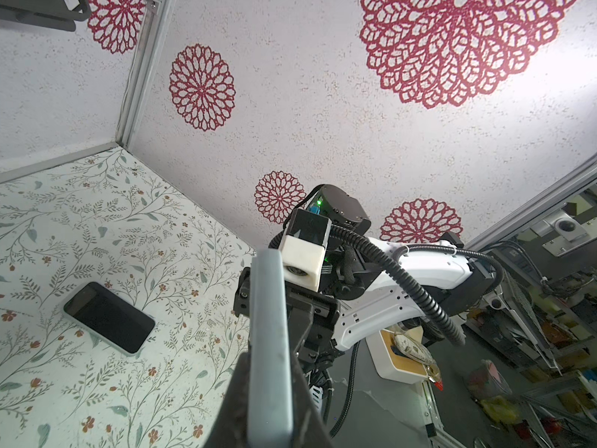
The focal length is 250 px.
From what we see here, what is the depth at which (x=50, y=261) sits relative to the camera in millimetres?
419

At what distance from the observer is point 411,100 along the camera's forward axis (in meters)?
0.637

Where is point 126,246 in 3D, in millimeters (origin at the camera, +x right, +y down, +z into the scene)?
(-399, 48, 536)

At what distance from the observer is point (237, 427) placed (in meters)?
0.061

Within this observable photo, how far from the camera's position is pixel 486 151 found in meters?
0.668

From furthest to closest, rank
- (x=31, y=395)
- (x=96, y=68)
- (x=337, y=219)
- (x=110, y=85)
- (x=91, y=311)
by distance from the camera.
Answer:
(x=110, y=85)
(x=96, y=68)
(x=91, y=311)
(x=31, y=395)
(x=337, y=219)

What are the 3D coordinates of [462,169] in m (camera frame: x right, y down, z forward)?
(0.406, -0.130, 0.692)

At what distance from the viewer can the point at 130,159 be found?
720mm

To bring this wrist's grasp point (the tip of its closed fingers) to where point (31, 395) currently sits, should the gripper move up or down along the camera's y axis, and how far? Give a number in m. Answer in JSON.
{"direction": "down", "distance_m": 0.176}

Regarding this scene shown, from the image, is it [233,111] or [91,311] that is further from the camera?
[233,111]

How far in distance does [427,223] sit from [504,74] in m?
0.349

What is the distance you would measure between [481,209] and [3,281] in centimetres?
104.3

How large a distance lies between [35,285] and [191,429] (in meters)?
0.359

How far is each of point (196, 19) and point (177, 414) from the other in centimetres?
82.7

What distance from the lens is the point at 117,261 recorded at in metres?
0.502

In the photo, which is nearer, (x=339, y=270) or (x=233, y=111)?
(x=339, y=270)

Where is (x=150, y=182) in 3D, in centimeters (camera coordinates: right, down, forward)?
(-45.1, -11.9, 71.3)

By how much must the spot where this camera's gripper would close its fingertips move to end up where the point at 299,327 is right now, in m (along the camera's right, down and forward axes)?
(0.012, 0.034, 0.127)

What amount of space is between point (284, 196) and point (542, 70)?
626 mm

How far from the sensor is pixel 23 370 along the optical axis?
31.5cm

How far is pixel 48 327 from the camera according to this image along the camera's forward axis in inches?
14.27

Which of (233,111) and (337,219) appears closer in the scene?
(337,219)

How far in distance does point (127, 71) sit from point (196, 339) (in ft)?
2.313

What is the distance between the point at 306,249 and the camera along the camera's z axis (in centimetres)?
18.4

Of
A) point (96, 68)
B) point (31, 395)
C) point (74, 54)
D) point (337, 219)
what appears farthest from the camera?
point (96, 68)

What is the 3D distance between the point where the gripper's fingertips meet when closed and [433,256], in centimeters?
40.0

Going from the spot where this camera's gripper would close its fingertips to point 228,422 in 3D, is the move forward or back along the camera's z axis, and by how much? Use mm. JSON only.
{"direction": "back", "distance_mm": 32}
